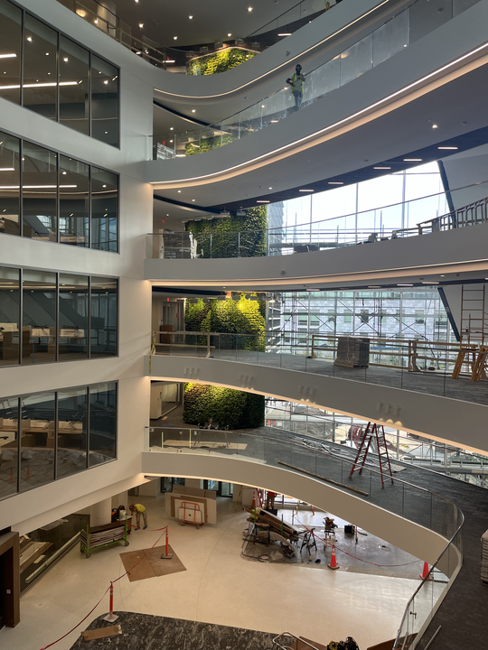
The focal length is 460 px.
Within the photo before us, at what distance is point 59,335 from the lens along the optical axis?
37.3ft

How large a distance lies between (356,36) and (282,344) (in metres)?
8.91

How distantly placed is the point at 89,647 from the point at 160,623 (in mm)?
1633

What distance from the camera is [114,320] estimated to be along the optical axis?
13023mm

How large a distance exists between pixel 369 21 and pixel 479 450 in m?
11.0

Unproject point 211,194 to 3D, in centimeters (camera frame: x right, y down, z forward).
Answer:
(-116, -458, 1605)

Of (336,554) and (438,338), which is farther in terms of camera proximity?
(438,338)

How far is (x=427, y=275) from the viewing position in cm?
1073

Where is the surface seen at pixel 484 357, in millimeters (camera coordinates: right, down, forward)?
(4973, 662, 9438)

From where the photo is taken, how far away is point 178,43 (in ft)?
60.3

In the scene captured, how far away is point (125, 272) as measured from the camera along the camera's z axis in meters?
13.2

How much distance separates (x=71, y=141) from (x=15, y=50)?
2117 millimetres

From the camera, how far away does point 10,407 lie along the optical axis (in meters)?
10.2

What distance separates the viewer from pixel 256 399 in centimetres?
1777

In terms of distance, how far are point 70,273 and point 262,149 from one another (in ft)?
19.4

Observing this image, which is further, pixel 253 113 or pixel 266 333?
pixel 266 333

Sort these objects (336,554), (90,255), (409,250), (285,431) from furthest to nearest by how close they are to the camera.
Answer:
(285,431)
(336,554)
(90,255)
(409,250)

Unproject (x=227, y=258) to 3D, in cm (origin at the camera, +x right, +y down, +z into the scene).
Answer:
(-50, -198, 1366)

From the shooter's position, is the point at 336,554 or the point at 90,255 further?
the point at 336,554

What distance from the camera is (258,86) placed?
51.4 feet

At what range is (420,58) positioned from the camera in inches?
304

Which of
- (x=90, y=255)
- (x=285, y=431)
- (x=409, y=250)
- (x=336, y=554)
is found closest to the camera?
(x=409, y=250)

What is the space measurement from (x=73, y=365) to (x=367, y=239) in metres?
7.87
